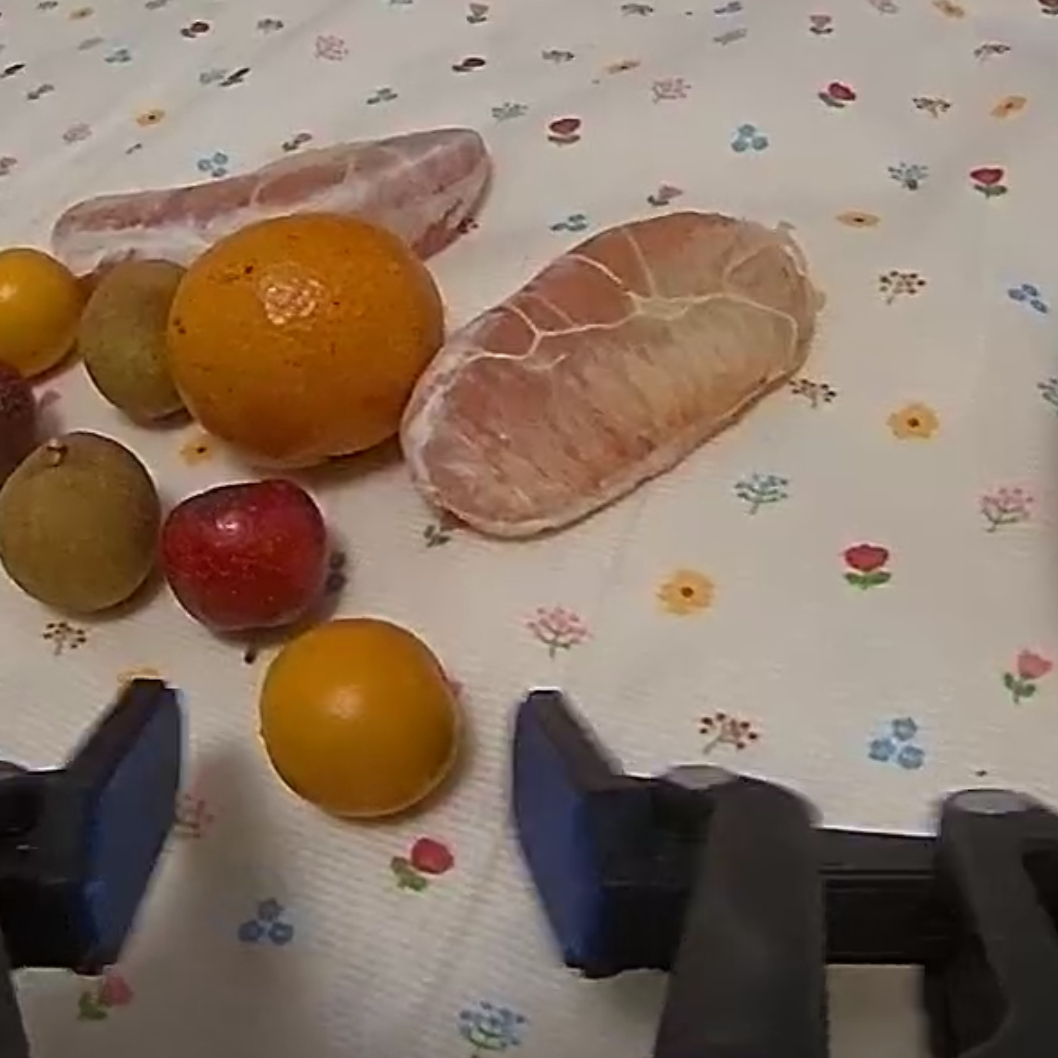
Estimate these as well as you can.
Operator: will need to grip the small orange fruit at pixel (300, 337), how wide is it
I need it in centimeters.
Robot: 4
Operator: What's the grasp width for the kiwi at pixel (80, 516), in centimeters?
Robot: 3
Operator: What depth does the camera see the kiwi at pixel (80, 516) at, in centimeters?
Robot: 20
Operator: Between the small orange fruit at pixel (300, 337) and the kiwi at pixel (80, 516), what's the distance, in centimeters?
Robot: 4
